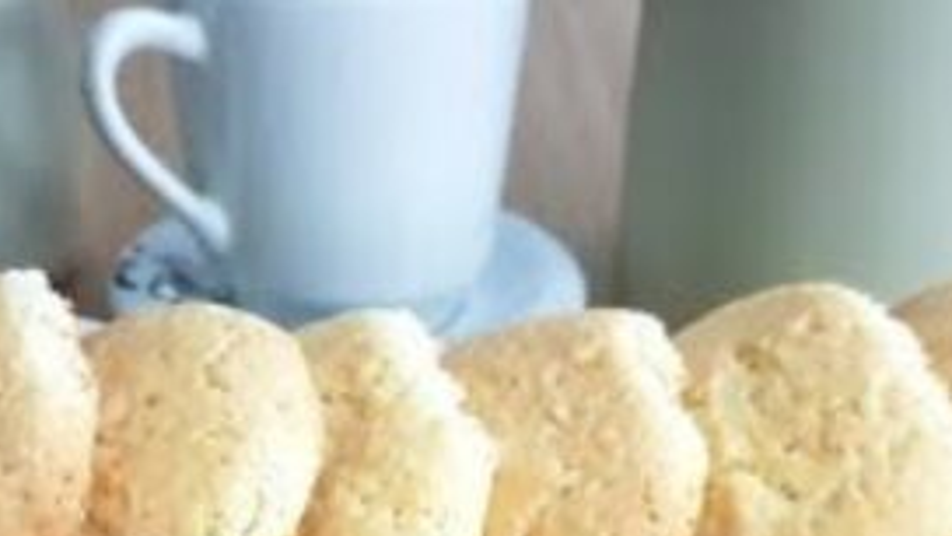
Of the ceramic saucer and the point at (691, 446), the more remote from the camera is the ceramic saucer.
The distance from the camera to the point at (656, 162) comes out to 85.5 centimeters.
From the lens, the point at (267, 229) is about 83.3 centimeters away.
